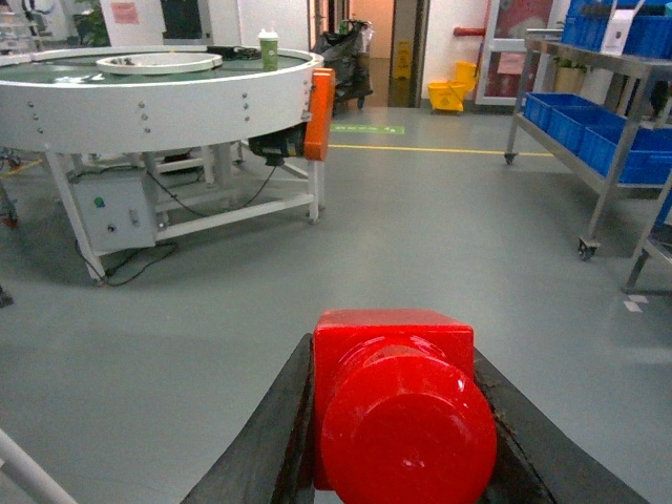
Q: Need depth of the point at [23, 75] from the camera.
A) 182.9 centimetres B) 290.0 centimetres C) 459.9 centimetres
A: A
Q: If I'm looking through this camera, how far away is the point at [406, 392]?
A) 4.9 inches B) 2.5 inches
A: B
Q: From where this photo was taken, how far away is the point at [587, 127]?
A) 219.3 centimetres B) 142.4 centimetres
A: A
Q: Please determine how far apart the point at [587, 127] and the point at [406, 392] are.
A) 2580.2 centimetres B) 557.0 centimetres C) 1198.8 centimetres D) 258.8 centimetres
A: D
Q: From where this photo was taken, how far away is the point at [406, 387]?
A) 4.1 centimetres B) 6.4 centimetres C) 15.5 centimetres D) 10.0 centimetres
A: B
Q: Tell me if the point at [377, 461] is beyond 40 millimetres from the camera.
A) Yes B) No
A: A
